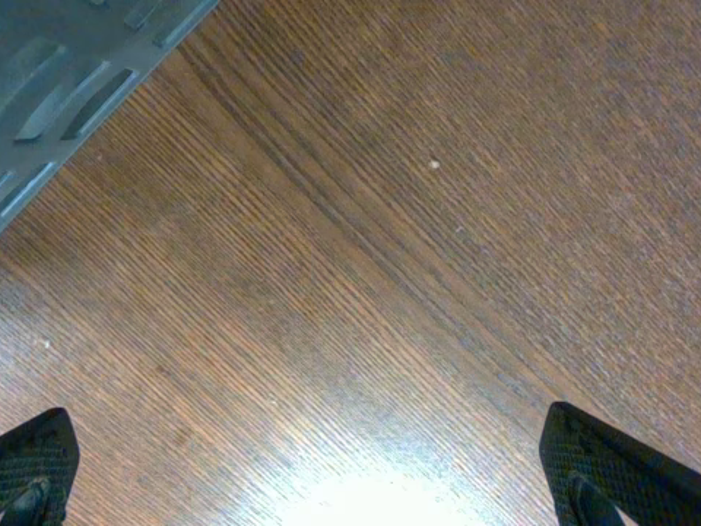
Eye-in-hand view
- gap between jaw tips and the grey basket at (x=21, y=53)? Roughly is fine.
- 9 cm
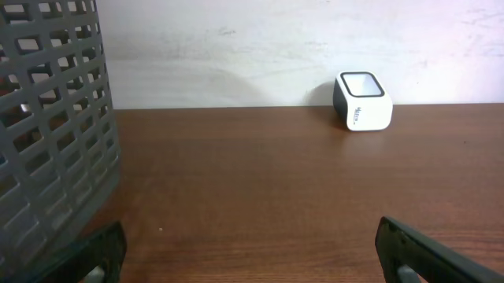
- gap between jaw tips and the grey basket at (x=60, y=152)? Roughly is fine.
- 25 cm
